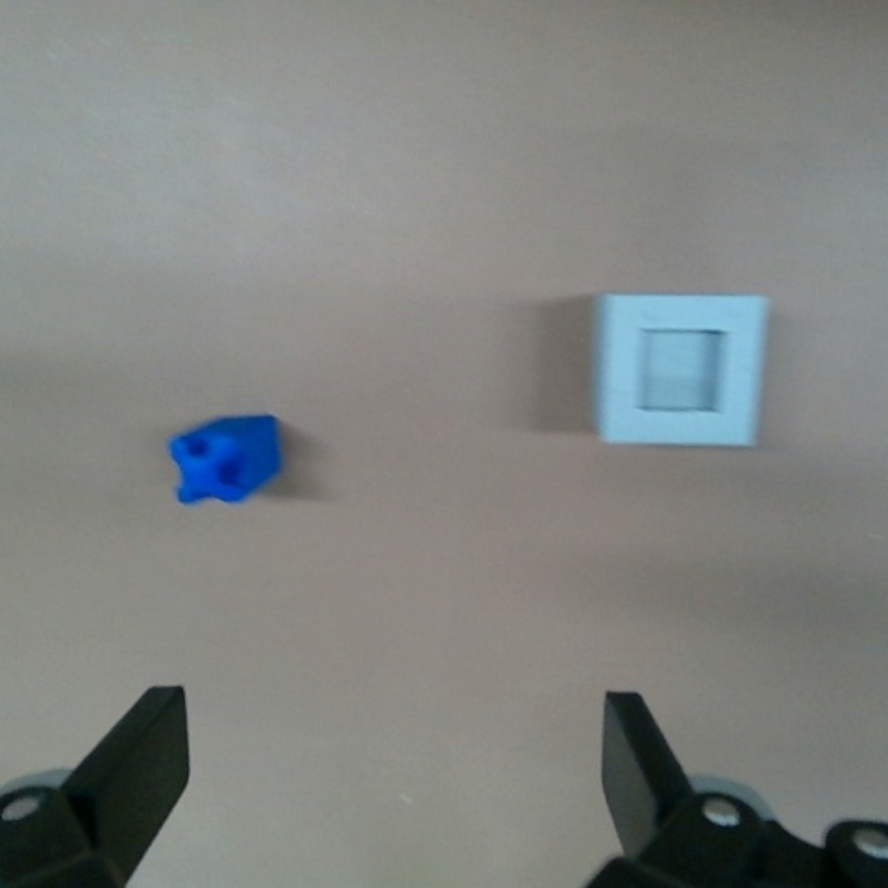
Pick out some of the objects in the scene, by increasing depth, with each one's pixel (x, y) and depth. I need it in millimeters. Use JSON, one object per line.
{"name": "blue plastic block", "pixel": [679, 370], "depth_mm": 439}
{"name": "blue plastic block", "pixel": [226, 459], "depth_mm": 468}

